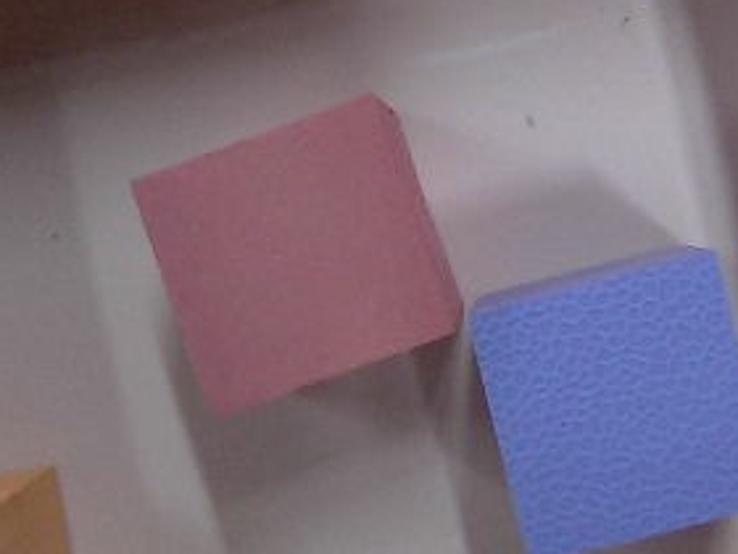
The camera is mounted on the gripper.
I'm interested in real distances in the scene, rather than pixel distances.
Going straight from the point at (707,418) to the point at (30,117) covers 212 millimeters.
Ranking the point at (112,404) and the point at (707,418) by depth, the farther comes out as the point at (112,404).
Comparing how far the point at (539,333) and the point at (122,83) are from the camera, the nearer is the point at (539,333).
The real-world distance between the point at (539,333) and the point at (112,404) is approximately 143 millimeters.
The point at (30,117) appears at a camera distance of 364 millimeters.
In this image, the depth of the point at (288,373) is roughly 295 millimeters.
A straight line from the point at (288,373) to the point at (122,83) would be 115 millimeters long.
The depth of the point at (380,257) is 291 millimeters.
